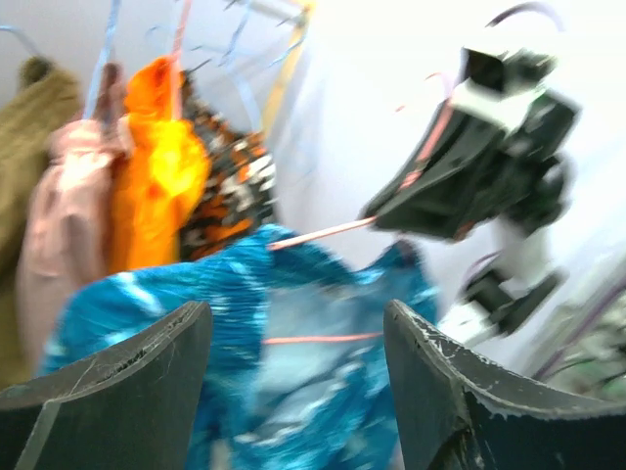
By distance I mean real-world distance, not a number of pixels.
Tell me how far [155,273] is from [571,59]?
0.800 m

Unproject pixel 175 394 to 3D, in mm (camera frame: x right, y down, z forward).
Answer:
(-36, 41, 109)

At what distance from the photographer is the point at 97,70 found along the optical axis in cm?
58.6

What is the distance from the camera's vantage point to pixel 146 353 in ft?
0.304

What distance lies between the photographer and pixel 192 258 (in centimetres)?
71.9

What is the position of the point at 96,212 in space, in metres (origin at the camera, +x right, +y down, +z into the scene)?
(-0.214, -0.022, 0.416)

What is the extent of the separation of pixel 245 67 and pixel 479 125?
2.096ft

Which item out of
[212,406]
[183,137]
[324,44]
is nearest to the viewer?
[212,406]

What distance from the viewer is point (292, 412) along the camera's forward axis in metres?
0.350

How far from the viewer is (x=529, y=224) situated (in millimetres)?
452

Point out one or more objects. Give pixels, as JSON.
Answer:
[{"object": "shorts", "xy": [192, 295]}]

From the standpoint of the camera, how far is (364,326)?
36.2cm

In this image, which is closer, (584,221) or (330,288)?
(330,288)

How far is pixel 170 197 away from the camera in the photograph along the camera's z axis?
45.9 centimetres

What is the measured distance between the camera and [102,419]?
72mm

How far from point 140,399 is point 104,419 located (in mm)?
15

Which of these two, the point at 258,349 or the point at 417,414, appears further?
the point at 258,349

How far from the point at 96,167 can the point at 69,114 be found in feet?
0.606
